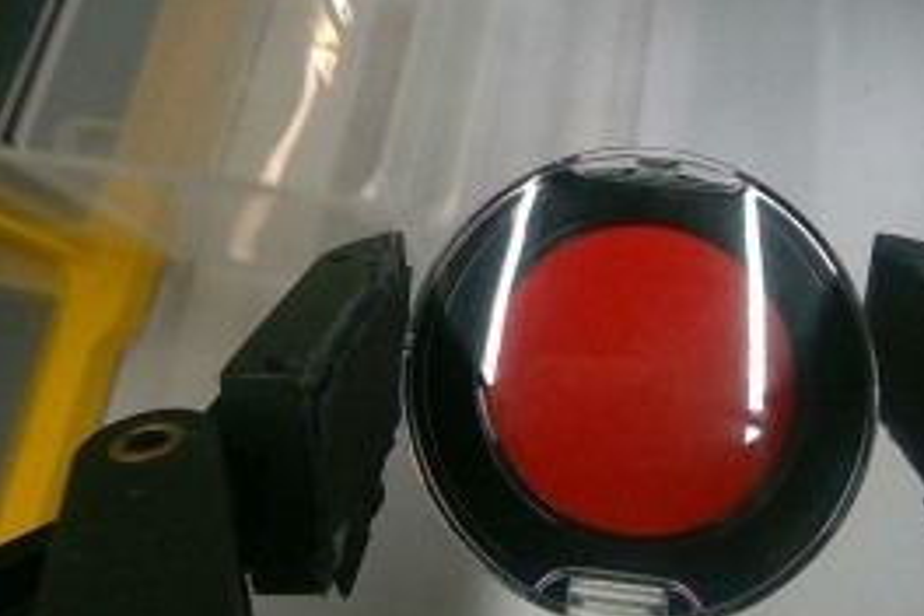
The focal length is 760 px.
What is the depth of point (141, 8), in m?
0.192
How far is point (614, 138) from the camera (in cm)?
25.0
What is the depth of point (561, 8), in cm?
26.3
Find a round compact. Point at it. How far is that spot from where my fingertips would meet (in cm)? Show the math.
Where the fingertips would meet: pixel (635, 288), depth ≈ 11.4 cm
Round compact: pixel (638, 365), depth ≈ 8.6 cm
Forward = object depth - fingertip depth = 8.6 - 11.4 = -2.8 cm
Right of the fingertips ≈ -0.2 cm
Down from the fingertips ≈ 0.7 cm
Total distance = √(forward² + right² + down²) = √((-2.8)² + (-0.2)² + 0.7²) = 2.9 cm
